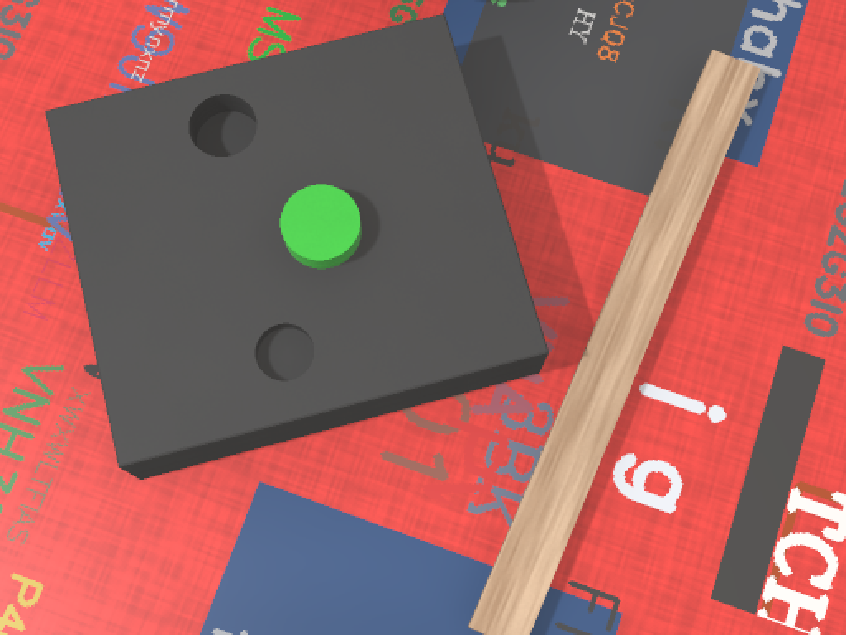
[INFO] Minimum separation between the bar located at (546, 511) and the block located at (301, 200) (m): 0.01 metres
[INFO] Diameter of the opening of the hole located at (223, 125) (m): 0.02 metres
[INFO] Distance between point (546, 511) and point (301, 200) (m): 0.11 metres
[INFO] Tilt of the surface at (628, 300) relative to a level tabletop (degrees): 0°
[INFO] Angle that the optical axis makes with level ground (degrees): 75°
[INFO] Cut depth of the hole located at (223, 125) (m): 0.01 metres
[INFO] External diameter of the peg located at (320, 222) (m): 0.02 metres
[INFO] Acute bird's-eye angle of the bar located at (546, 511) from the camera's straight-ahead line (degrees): 23°
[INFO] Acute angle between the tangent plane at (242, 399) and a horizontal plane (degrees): 0°
